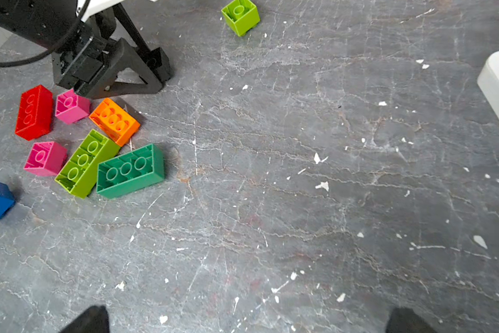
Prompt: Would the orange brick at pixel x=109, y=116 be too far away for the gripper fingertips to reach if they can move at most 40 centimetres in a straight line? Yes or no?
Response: no

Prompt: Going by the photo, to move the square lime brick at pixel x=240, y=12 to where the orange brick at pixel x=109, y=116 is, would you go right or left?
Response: left

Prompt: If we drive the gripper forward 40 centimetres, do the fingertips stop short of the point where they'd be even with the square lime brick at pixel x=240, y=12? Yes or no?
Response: no

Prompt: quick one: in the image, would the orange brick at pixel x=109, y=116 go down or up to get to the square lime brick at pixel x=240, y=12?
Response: up

